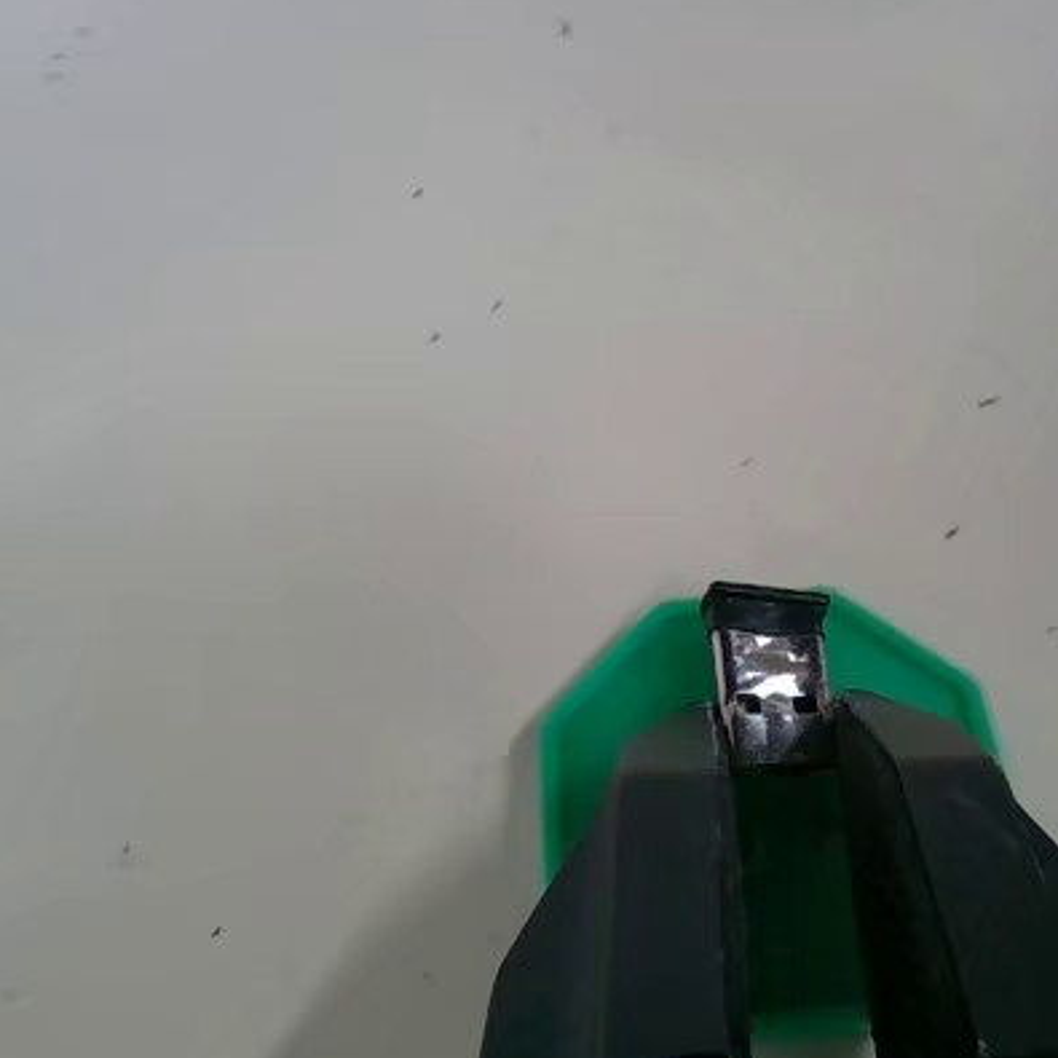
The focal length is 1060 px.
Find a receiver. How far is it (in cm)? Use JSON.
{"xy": [764, 673], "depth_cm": 10.1}
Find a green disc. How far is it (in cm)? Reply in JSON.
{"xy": [585, 756], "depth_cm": 10.8}
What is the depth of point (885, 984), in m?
0.078
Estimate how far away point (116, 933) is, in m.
0.102
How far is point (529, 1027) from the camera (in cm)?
6.4
